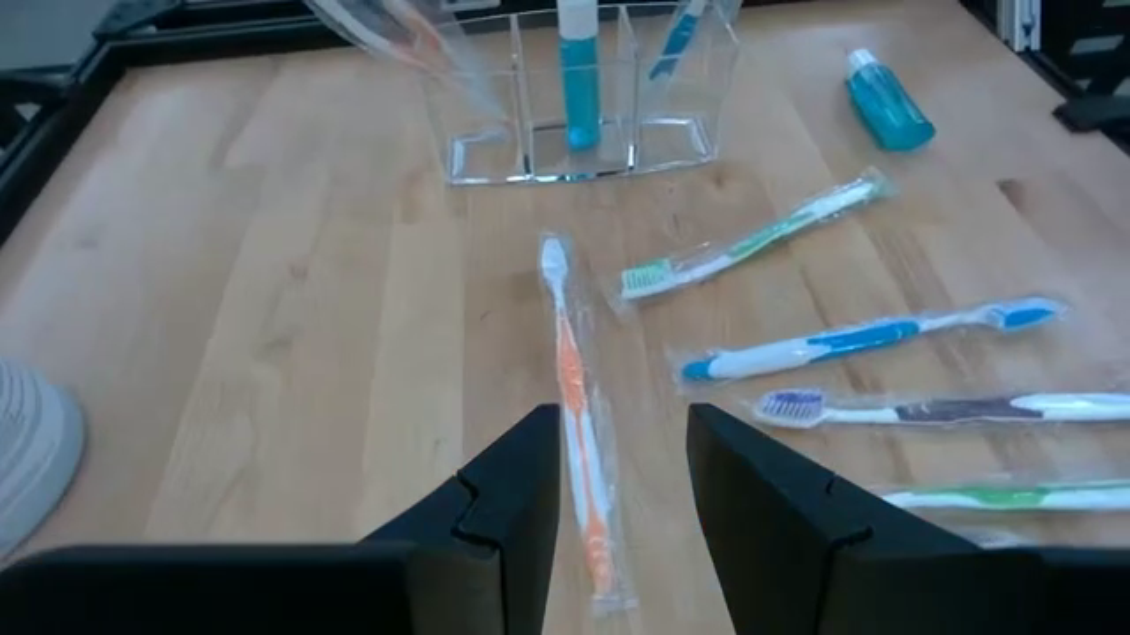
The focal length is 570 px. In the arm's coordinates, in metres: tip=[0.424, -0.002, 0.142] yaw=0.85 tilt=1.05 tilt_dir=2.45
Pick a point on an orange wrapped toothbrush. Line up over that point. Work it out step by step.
Orange wrapped toothbrush: pixel (578, 415)
Where the gripper would land: (618, 610)
Offset right in the image ≈ -0.015 m
Offset up in the image ≈ 0.082 m
Image right, in the arm's axes = (cos(yaw), sin(yaw)) = (cos(0.85), sin(0.85)) = (0.660, 0.751)
Image up, in the arm's axes = (-sin(yaw), cos(yaw)) = (-0.751, 0.660)
Move = offset right * image right + offset up * image up = -0.015 * (0.660, 0.751) + 0.082 * (-0.751, 0.660) = (-0.071, 0.043) m
New position = tip + move = (0.424, -0.002) + (-0.071, 0.043) = (0.353, 0.041) m
Distance to move = sqrt((-0.071)^2 + 0.043^2) = 0.083 m
Already lined up (within 0.02 m)? 0.083 >= 0.02, so no
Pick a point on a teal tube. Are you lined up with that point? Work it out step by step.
Teal tube: pixel (578, 71)
Where the gripper would land: (618, 610)
Offset right in the image ≈ -0.009 m
Offset up in the image ≈ 0.280 m
Image right, in the arm's axes = (cos(yaw), sin(yaw)) = (cos(0.85), sin(0.85)) = (0.660, 0.751)
Image up, in the arm's axes = (-sin(yaw), cos(yaw)) = (-0.751, 0.660)
Move = offset right * image right + offset up * image up = -0.009 * (0.660, 0.751) + 0.280 * (-0.751, 0.660) = (-0.216, 0.178) m
New position = tip + move = (0.424, -0.002) + (-0.216, 0.178) = (0.208, 0.176) m
Distance to move = sqrt((-0.216)^2 + 0.178^2) = 0.280 m
Lined up (within 0.02 m)? 0.280 >= 0.02, so no
